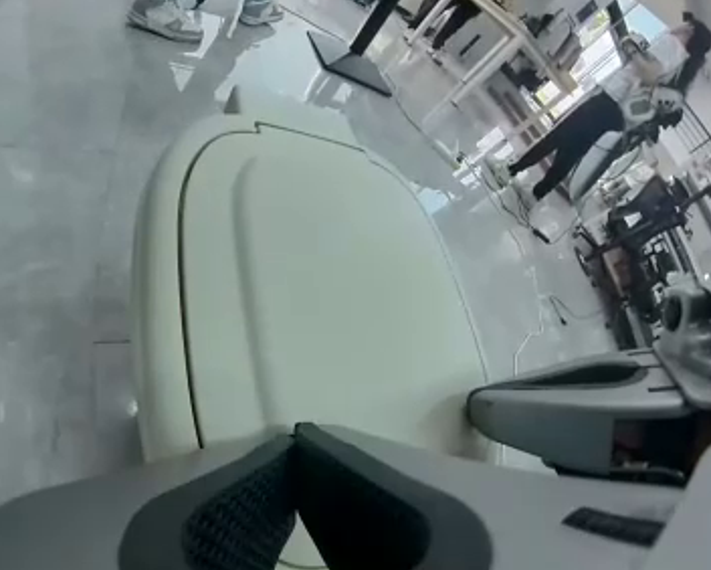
[request] Compare the depth of the spot at pixel <516, 352> and the spot at pixel <114, 172>. Which is farther?
[reply] The spot at pixel <516, 352>
[request] is the spot at pixel <9, 344> behind the spot at pixel <182, 100> depth-wise
(Y/N)
[reply] N
[request] Is it more than 220 centimeters from the camera to the spot at pixel <427, 136>? (Y/N)
[reply] N
[request] The spot at pixel <417, 69> is it farther from camera than the spot at pixel <499, 330>? (Y/N)
[reply] Y
[request] Measure the spot at pixel <499, 330> to the spot at pixel <9, 344>, straight line. In centimeters, please.
[reply] 127.9 centimeters
[request] In the actual world, the spot at pixel <182, 100> is how far from the spot at pixel <427, 136> (centimeters)?
[reply] 112.8 centimeters
